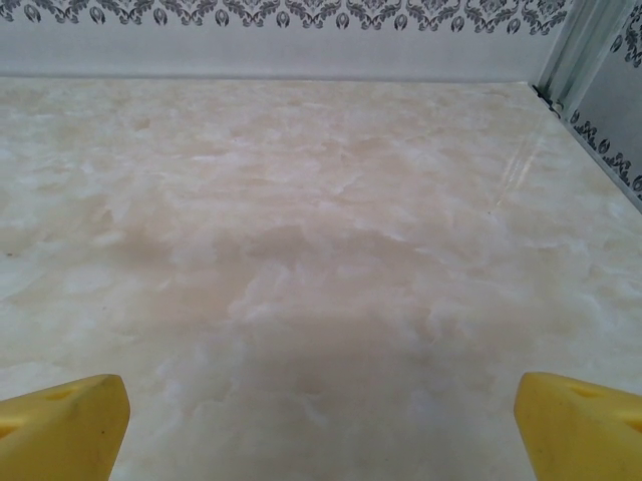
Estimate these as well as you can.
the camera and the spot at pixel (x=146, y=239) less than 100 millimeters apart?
no
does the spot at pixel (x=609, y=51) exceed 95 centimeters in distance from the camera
no
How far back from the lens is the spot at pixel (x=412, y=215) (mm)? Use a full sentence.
The camera sees the spot at pixel (x=412, y=215) at a depth of 267 millimeters.
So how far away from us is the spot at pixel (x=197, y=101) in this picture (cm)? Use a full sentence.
In camera coordinates, the spot at pixel (x=197, y=101) has a depth of 36.3 centimeters.
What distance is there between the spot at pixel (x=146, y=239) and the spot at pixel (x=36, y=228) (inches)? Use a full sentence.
The spot at pixel (x=36, y=228) lies at a distance from the spot at pixel (x=146, y=239) of about 2.8 inches.
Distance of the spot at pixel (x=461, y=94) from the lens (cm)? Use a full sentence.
The spot at pixel (x=461, y=94) sits 40.0 centimeters from the camera.
